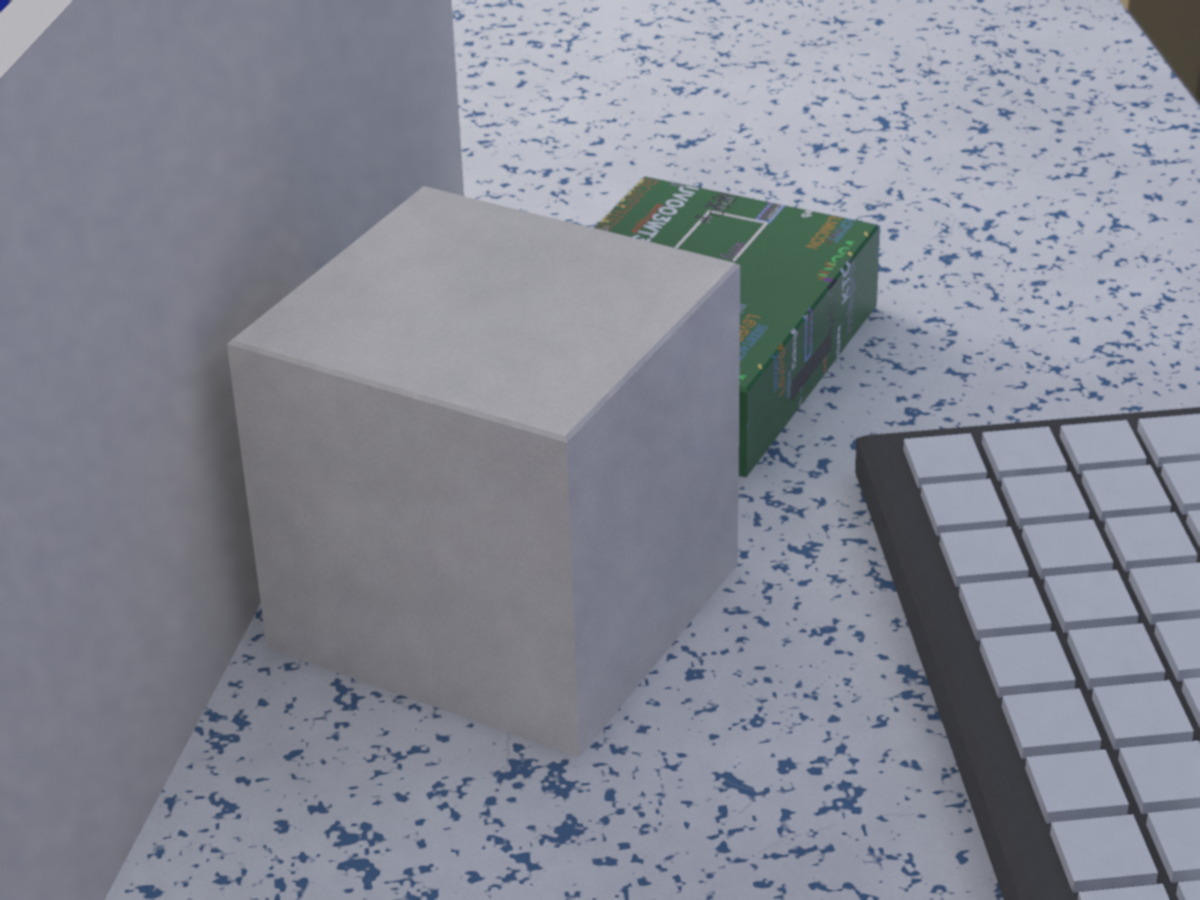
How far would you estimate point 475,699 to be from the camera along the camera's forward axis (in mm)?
521

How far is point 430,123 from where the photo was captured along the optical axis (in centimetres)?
66.5

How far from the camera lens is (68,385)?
442 millimetres

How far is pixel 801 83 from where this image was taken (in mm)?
778

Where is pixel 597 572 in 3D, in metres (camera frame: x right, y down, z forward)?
(-0.001, 0.025, 0.498)

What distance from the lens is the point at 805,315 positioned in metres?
0.611

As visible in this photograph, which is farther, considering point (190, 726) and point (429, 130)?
point (429, 130)

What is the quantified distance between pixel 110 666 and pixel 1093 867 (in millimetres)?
192

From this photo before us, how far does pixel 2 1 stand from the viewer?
579 mm

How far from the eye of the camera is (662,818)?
1.638 feet

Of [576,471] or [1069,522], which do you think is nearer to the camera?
[576,471]

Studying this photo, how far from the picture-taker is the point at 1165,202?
2.320 ft

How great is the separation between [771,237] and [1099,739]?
198 millimetres

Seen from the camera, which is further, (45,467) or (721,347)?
(721,347)

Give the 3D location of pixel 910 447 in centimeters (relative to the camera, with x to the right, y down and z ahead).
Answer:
(7.3, -0.1, 57.7)

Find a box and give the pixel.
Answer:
(493, 461)

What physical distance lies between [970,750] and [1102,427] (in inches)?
4.64

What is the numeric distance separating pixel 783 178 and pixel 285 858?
1.009ft
